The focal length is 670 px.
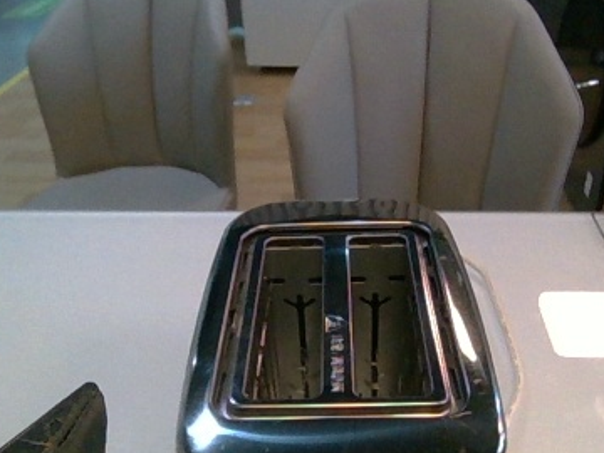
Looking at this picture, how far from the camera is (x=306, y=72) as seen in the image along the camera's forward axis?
3.692 feet

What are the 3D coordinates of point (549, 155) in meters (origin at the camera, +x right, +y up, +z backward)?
(0.411, 0.118, -1.101)

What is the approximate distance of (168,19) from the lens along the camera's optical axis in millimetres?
1478

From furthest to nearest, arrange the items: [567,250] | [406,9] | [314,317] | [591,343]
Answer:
[406,9] > [567,250] > [591,343] > [314,317]

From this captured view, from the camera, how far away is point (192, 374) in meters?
0.33

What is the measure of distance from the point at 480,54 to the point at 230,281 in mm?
888

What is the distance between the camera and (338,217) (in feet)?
1.46

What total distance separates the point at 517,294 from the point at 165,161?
44.73 inches

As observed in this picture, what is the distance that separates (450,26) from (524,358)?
2.369 feet

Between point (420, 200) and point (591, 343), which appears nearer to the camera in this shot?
point (591, 343)

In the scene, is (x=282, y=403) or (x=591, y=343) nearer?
(x=282, y=403)

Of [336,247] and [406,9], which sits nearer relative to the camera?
[336,247]

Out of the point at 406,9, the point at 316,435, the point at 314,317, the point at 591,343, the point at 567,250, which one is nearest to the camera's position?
the point at 316,435

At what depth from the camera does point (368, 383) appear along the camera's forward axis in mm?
433

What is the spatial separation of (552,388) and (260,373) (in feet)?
1.10

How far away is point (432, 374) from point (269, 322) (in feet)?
0.36

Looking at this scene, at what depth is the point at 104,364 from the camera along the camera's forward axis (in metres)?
0.62

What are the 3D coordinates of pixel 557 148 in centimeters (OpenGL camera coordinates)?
(42.1, 12.8, -109.1)

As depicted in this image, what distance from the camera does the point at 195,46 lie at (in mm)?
1458

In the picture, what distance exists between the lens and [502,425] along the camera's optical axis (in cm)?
29.7

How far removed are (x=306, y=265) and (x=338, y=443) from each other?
16.5 cm

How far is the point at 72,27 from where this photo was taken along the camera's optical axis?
149.3 centimetres

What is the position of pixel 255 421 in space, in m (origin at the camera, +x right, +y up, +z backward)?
(-0.021, -0.089, -0.300)
